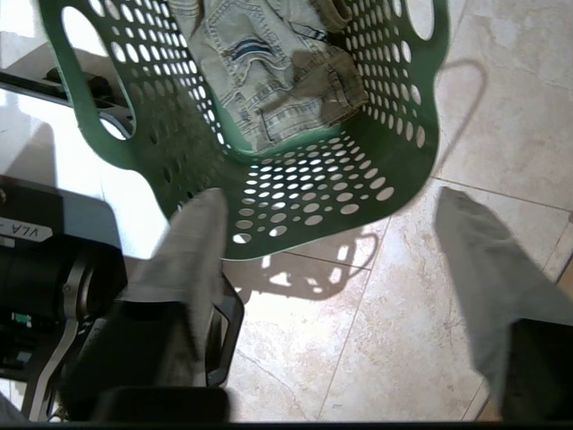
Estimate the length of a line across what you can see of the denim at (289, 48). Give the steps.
Physical span ≈ 22.8 cm
Endpoints: (206, 79), (343, 29)
Span in the image = √((343 - 206)² + (79 - 29)²) = 146 px
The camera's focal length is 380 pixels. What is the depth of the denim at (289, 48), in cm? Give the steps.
Depth = focal length · physical span / span in the image = 380 · 22.8 / 146 = 59.3 cm
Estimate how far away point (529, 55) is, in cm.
62.2
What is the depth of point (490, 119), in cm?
66.1
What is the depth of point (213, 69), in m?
0.596
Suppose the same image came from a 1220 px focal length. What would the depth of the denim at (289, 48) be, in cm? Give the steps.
Depth = focal length · physical span / span in the image = 1220 · 22.8 / 146 = 190.5 cm
